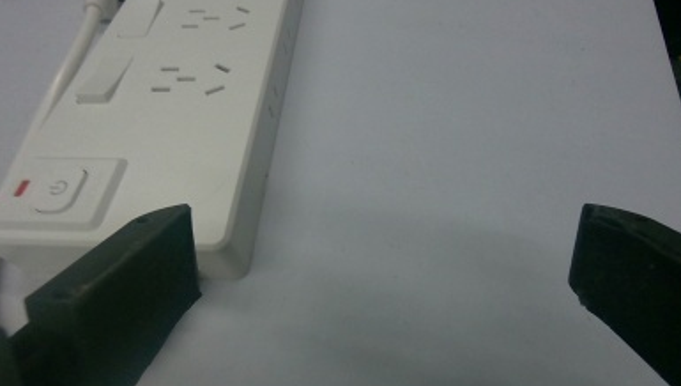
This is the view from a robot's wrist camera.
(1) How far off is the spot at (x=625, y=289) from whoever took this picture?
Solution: From the lens, the spot at (x=625, y=289) is about 7.5 cm away.
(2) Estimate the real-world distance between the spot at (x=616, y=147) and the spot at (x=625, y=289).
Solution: The vector from the spot at (x=616, y=147) to the spot at (x=625, y=289) has a length of 11.6 cm.
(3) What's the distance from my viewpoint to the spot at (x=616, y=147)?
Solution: From the viewpoint of this photo, the spot at (x=616, y=147) is 16.4 cm away.
